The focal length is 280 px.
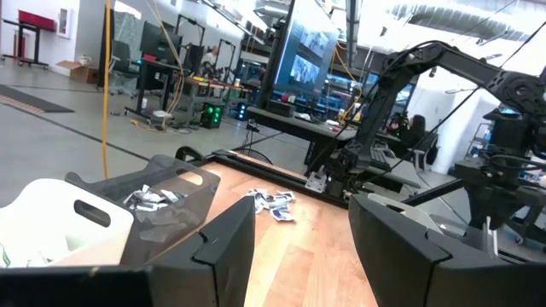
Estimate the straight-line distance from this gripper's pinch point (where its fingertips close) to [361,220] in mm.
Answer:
25

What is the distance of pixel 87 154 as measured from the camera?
2.637 m

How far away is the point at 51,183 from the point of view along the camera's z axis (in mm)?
309

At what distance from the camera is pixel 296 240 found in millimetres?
514

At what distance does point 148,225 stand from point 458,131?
5269 millimetres

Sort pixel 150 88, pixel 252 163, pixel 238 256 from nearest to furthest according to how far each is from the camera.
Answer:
pixel 238 256, pixel 252 163, pixel 150 88

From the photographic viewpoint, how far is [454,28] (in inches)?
154.37

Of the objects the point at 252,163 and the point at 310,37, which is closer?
the point at 252,163

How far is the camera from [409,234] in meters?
0.070

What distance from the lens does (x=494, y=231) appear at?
1.992 feet

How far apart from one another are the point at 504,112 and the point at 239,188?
566mm

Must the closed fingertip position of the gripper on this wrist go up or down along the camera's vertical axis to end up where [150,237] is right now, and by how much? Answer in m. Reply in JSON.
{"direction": "down", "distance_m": 0.080}

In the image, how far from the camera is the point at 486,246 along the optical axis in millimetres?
572

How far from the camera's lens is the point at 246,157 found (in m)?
0.918

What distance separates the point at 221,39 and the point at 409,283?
562.4 cm

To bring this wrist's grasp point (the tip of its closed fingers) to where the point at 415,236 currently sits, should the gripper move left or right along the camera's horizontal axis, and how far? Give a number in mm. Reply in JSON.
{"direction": "right", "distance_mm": 25}

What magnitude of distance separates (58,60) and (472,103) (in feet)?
24.712

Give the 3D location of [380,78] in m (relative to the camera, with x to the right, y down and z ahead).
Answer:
(0.255, -0.189, 0.670)

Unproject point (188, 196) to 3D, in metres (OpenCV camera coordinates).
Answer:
(-0.121, 0.056, 0.382)

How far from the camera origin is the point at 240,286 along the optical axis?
0.265 feet

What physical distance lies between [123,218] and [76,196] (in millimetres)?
69

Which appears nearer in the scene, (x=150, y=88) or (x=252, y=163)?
(x=252, y=163)

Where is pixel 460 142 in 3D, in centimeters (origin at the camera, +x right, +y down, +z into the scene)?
(304.7, -22.3, 451.4)

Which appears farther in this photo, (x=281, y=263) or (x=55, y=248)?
(x=281, y=263)

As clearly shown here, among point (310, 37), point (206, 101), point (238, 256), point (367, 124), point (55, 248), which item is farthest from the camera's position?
point (206, 101)

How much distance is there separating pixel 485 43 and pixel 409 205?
15.780ft

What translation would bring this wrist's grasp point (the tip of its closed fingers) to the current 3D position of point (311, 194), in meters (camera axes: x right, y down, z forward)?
(0.091, 0.085, 0.658)
